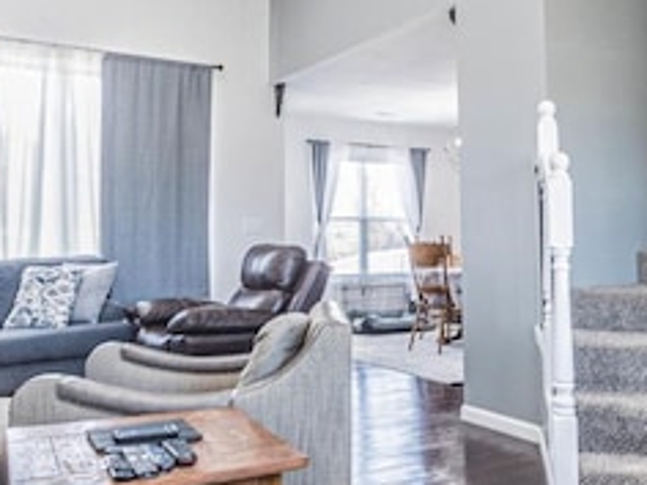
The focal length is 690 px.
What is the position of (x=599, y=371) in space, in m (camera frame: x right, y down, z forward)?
(1.19, 0.54, 3.04)

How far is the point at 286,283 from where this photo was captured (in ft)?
16.3

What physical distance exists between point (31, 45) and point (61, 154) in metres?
0.88

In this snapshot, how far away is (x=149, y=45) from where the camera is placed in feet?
18.8

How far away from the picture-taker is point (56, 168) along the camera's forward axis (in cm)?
535

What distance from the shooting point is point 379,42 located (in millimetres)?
5090

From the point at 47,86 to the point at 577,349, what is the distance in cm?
434

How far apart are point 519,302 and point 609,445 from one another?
3.59 ft

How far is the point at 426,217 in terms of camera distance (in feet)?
30.2

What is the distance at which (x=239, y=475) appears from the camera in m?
1.57

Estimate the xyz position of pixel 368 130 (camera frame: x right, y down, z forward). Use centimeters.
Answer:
(57, -147, 872)

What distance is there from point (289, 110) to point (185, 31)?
2037mm

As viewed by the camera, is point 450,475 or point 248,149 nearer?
point 450,475

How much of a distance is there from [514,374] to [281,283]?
185 centimetres

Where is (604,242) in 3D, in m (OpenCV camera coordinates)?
(1.51, -0.02, 3.73)

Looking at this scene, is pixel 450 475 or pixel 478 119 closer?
pixel 450 475

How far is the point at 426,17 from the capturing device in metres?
4.50

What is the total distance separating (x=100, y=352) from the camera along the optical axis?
269cm

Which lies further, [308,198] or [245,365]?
[308,198]

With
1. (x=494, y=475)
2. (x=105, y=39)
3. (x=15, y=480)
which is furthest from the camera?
(x=105, y=39)

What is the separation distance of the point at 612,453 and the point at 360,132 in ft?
20.7

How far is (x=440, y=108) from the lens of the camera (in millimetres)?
7769

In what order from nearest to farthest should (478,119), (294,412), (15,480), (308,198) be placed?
(15,480)
(294,412)
(478,119)
(308,198)
